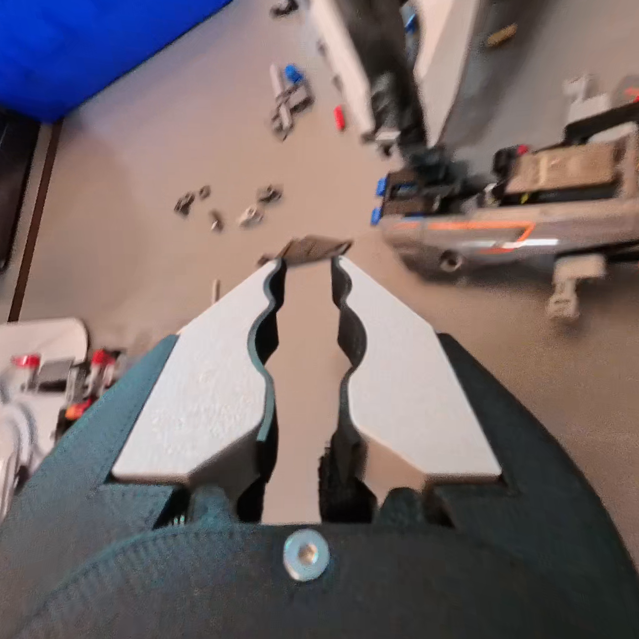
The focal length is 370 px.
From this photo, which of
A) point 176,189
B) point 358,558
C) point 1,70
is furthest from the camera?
point 1,70

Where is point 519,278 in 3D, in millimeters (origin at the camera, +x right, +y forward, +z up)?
(87, 162, 18)

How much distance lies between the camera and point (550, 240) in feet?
0.446

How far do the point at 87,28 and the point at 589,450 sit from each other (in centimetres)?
44.5

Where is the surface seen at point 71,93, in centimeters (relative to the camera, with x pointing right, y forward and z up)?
(-25.4, 35.7, 23.2)

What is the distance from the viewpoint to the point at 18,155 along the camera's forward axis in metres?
0.390

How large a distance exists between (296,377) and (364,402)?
0.128m

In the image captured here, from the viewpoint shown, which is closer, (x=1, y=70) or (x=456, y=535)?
(x=456, y=535)

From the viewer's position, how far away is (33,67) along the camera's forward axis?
0.321 meters

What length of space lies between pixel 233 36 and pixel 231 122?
0.082 metres

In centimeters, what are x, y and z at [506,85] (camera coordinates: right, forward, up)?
(9.2, 17.8, 11.6)

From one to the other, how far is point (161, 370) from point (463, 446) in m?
0.064

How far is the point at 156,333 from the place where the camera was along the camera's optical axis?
0.258 metres

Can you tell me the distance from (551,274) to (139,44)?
0.380 metres

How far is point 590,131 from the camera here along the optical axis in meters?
0.140

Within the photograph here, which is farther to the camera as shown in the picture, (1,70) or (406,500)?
(1,70)

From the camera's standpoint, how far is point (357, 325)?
0.099 metres

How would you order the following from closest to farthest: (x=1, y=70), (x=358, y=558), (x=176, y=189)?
(x=358, y=558)
(x=176, y=189)
(x=1, y=70)

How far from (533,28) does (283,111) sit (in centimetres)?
14.1

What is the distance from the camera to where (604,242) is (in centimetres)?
12.9

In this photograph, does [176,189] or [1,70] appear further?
[1,70]

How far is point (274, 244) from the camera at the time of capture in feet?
0.740

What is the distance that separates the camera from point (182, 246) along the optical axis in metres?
0.262
